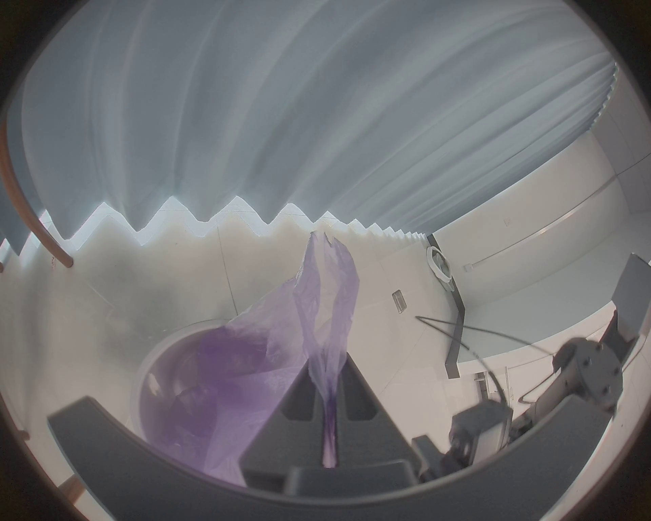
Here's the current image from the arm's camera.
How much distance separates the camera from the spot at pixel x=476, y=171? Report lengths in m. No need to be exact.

Looks like 0.71 m.

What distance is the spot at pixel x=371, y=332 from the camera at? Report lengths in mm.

That's 673 mm.

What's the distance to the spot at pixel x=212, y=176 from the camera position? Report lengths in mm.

Somewhere near 294 mm.

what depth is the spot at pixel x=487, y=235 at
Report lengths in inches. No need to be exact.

I'd say 57 in.

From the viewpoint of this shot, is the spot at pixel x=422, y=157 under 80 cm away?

yes

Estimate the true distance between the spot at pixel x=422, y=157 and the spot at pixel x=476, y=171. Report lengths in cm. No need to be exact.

I get 53 cm.

